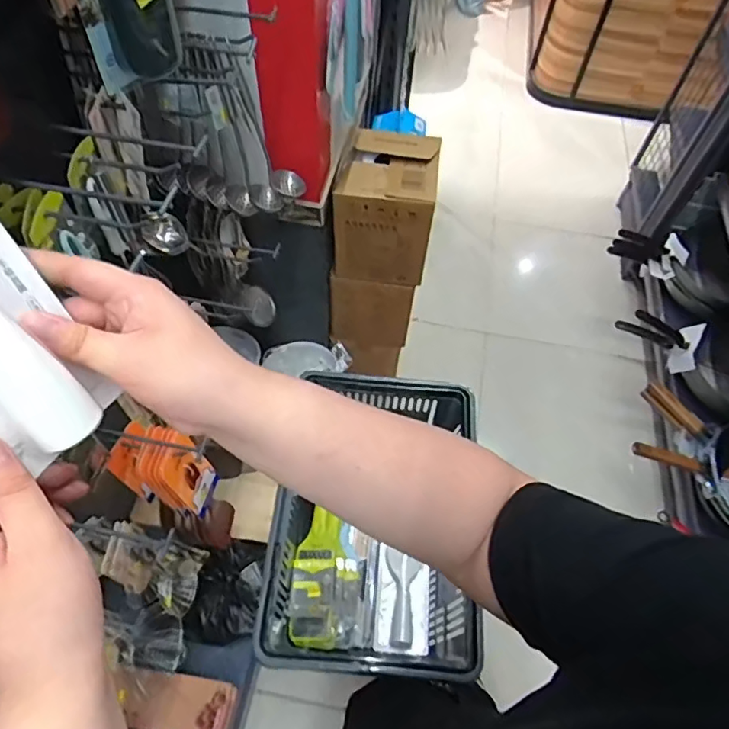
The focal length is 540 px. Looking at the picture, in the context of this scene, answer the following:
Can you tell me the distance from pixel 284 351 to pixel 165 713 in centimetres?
86.8

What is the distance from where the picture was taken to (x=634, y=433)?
1.677 meters

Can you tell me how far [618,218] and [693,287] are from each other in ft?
2.444

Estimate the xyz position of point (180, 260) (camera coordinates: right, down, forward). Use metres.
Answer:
(-0.390, -0.220, 1.147)

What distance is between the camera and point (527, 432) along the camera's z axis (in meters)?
1.855

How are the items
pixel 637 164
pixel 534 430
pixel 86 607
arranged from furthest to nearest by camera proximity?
pixel 637 164 > pixel 534 430 > pixel 86 607

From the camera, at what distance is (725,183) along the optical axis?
1.618 meters

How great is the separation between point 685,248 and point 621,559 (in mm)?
1749

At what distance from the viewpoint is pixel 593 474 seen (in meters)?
1.817

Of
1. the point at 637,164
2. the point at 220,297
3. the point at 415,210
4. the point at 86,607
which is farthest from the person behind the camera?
the point at 637,164

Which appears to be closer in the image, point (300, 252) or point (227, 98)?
point (227, 98)

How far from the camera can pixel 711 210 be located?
1717 millimetres

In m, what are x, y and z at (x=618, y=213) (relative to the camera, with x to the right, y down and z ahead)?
(1.124, -0.667, 2.401)

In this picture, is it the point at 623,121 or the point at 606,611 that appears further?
the point at 623,121

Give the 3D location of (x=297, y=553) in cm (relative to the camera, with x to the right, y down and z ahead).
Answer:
(-11.5, 32.5, 93.3)

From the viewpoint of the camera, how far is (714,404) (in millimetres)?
1570

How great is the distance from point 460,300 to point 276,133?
124.2cm

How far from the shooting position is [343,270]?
4.383 ft

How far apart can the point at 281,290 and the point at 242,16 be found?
2.020 feet

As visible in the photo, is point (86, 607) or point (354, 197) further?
point (354, 197)

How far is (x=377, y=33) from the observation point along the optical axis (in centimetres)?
141.9

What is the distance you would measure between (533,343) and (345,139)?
973 mm

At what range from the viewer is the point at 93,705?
0.895 feet
